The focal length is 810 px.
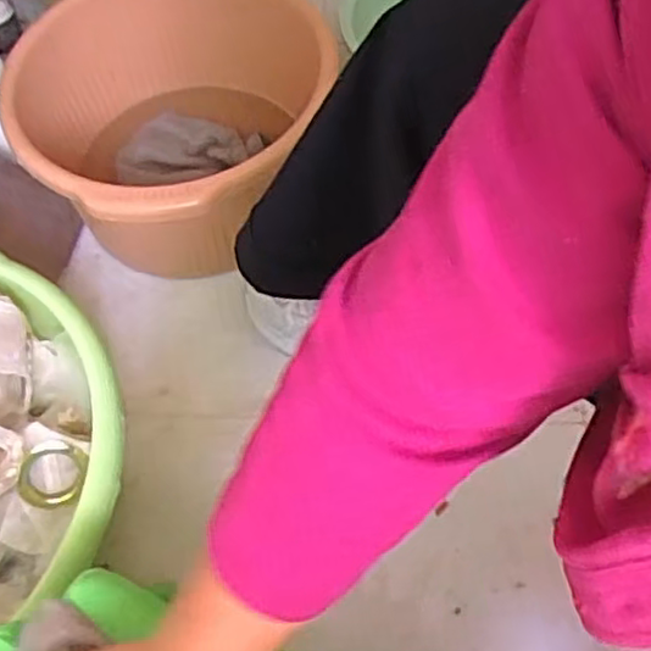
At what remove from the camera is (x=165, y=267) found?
99.8cm

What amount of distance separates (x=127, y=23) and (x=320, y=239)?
50.5 centimetres

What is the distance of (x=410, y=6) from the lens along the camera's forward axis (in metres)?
0.504

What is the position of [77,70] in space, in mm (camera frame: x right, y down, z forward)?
(-318, -327, 1008)

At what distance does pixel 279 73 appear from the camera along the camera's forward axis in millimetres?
1078

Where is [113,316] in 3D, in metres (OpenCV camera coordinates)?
(-0.249, -0.011, 0.940)

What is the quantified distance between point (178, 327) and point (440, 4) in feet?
1.779

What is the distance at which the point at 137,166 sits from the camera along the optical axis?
102.2 centimetres

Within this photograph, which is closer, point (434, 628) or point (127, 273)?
point (434, 628)

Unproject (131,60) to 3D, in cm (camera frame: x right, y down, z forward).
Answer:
(-25.4, -34.6, 102.8)

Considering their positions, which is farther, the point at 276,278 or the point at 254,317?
the point at 254,317

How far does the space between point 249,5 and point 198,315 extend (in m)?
0.400

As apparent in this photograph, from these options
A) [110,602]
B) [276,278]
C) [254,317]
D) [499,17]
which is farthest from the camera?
[254,317]

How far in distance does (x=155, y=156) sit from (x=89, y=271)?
17.5cm

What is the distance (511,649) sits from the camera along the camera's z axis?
0.793m

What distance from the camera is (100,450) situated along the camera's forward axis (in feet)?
2.195

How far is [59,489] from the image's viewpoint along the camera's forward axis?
2.242 feet

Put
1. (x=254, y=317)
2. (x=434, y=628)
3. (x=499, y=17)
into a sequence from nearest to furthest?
(x=499, y=17) < (x=434, y=628) < (x=254, y=317)

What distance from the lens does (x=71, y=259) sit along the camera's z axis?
38.69 inches

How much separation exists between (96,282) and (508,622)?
0.593m

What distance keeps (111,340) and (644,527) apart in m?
0.774

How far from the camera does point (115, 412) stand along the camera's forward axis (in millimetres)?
697

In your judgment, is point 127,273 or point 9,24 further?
point 9,24
